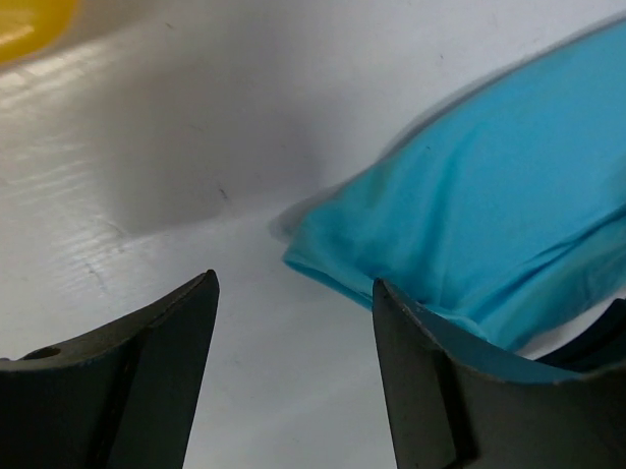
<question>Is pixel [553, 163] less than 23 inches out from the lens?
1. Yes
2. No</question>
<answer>1.</answer>
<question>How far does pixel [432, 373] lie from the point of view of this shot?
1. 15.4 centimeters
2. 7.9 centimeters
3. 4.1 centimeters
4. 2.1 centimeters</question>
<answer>2.</answer>
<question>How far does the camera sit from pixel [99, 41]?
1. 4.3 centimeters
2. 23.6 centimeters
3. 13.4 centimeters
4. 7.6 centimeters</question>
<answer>3.</answer>
